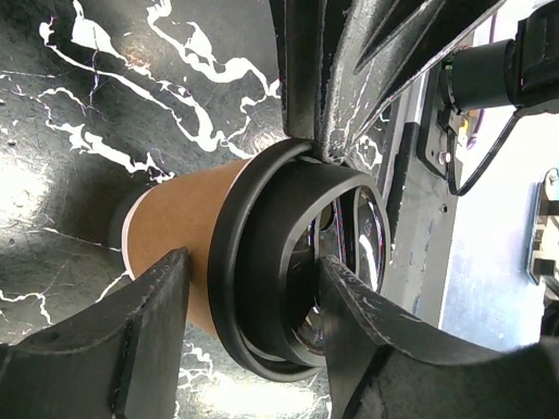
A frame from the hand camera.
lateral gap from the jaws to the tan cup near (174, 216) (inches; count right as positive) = -1.2
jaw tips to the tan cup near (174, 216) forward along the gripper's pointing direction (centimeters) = 2.1
